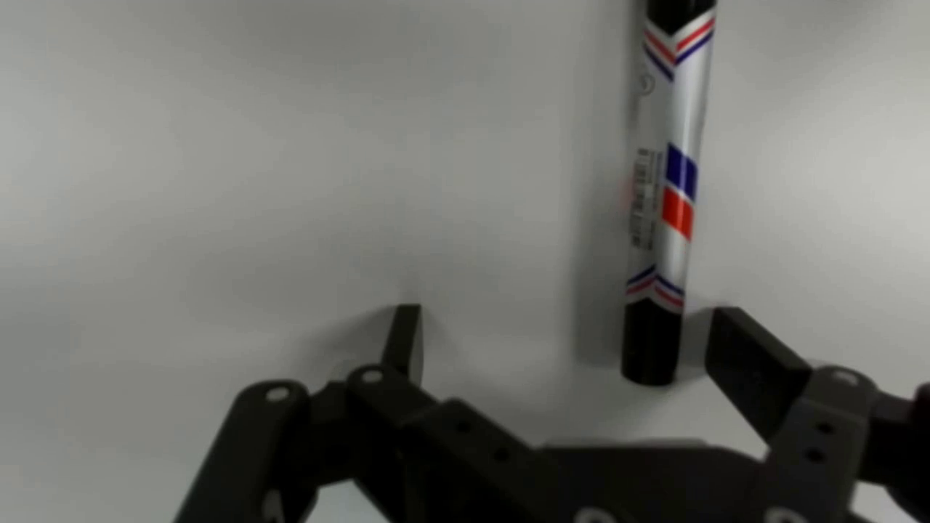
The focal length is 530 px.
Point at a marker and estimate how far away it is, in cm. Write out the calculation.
Position in the image: (660, 280)
Edges: (634, 187), (697, 194)
Span in the image = sqrt((697 - 634)^2 + (194 - 187)^2) = 63 px
Actual span: about 1.5 cm
Depth = focal length * actual span / span in the image = 530 * 1.5 / 63 = 12.6 cm
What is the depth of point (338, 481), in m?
0.116
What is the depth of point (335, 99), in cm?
13.7
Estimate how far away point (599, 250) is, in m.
0.150
